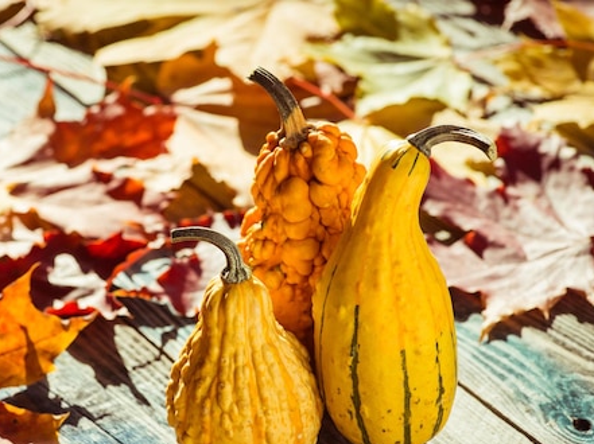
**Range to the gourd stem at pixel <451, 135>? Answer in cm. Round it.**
67 cm

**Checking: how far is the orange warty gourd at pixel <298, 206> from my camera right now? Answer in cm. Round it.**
72 cm

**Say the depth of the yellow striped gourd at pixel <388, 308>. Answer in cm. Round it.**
70 cm

